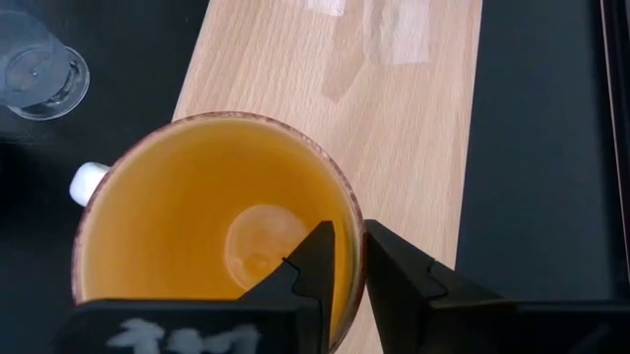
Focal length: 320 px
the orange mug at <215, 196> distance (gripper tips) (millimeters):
62
